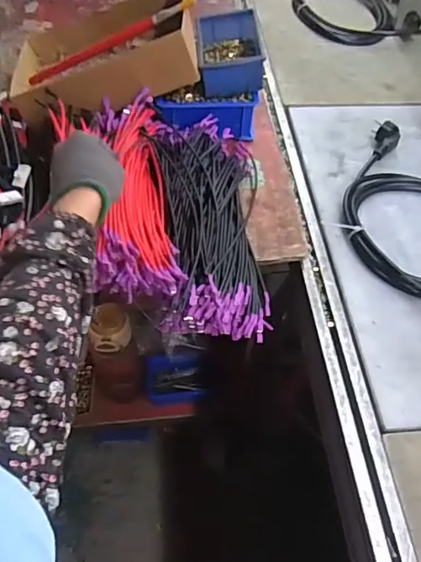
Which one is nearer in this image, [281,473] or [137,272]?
[137,272]

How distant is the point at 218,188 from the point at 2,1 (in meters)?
0.73

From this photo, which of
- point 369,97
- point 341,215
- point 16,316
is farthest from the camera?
point 369,97

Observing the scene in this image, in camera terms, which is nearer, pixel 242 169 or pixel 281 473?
pixel 242 169

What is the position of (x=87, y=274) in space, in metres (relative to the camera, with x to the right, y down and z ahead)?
(-0.104, -0.004, 0.440)

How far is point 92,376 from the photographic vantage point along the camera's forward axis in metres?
1.05

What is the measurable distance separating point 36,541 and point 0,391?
11.0 cm

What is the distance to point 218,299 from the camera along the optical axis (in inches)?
22.95

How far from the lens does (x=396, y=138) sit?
83.6 cm

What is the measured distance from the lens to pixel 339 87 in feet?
3.10

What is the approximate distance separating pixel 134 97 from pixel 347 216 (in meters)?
0.34

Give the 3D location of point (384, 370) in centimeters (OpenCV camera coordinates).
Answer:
(20.5, 10.6, 59.1)

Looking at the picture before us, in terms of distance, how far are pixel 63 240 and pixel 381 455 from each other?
1.263ft

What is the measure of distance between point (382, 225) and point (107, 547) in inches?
42.73

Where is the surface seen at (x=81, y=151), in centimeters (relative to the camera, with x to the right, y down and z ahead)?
(-13.1, -13.1, 53.6)

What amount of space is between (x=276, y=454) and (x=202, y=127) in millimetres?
710

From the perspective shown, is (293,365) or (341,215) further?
(293,365)

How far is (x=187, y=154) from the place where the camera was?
2.350ft

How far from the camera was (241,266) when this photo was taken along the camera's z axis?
2.050 ft

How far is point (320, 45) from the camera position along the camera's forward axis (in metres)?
1.05

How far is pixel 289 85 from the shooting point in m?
0.96

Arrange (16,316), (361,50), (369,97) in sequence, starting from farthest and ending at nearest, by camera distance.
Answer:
(361,50) → (369,97) → (16,316)

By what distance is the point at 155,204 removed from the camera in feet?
2.19
